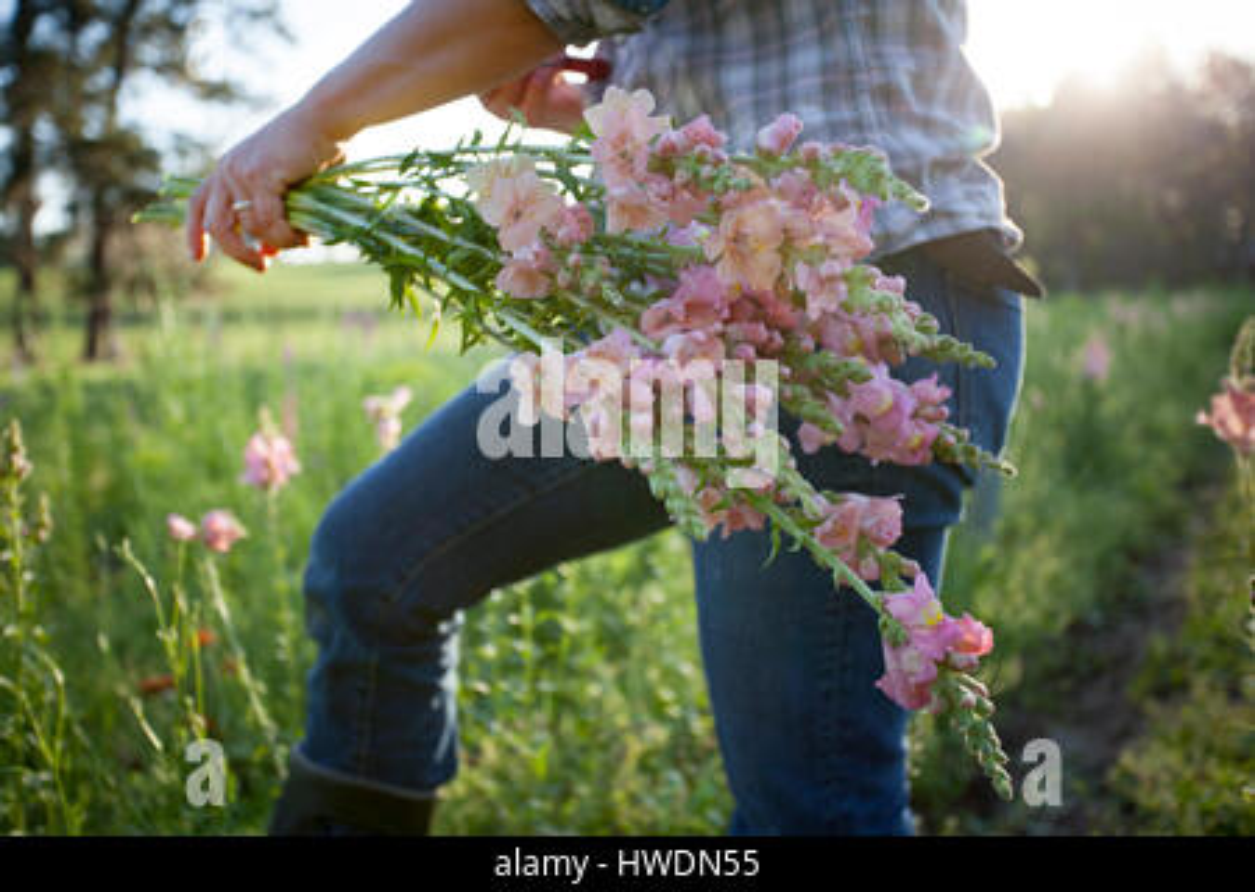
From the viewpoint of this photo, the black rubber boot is 1.41 m away.
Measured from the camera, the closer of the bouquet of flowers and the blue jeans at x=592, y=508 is the bouquet of flowers.
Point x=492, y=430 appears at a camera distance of 1.28 m.
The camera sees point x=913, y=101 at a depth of 1.14 m.
